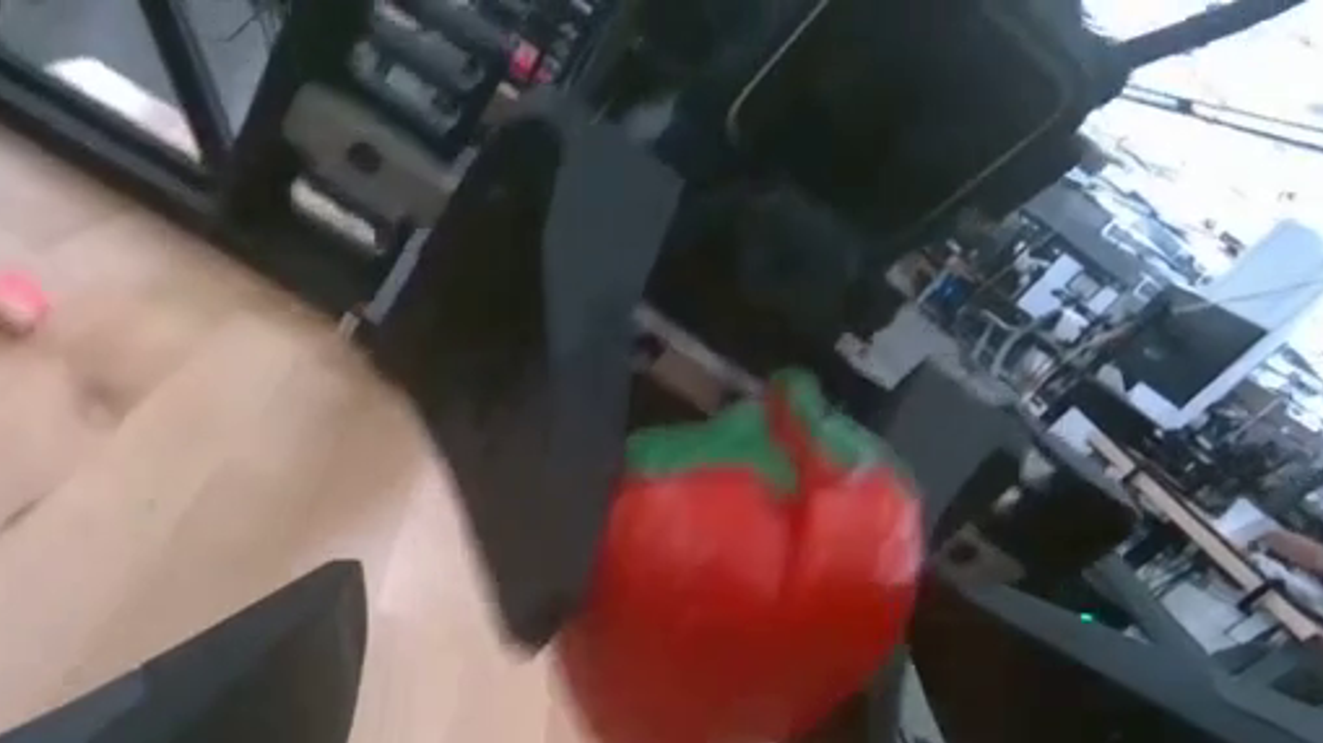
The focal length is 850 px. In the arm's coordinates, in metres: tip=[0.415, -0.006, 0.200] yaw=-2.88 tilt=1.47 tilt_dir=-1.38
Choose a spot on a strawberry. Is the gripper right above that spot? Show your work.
Strawberry: at (752, 585)
Where the gripper would land: (619, 603)
Gap right in the image: about 0.006 m
Gap up in the image: about -0.011 m (as if seen from straight overhead; perspective puts the point's pixel above the landing spot)
Image right, in the arm's axes = (cos(yaw), sin(yaw)) = (cos(-2.88), sin(-2.88)) = (-0.966, -0.259)
Image up, in the arm's axes = (-sin(yaw), cos(yaw)) = (0.259, -0.966)
Move = gap right * image right + gap up * image up = 0.006 * (-0.966, -0.259) + (-0.011) * (0.259, -0.966) = (-0.009, 0.009) m
New position = tip + move = (0.415, -0.006) + (-0.009, 0.009) = (0.406, 0.003) m
Distance to move = sqrt((-0.009)^2 + 0.009^2) = 0.013 m
Lined up (within 0.02 m)? 0.013 < 0.02, so yes
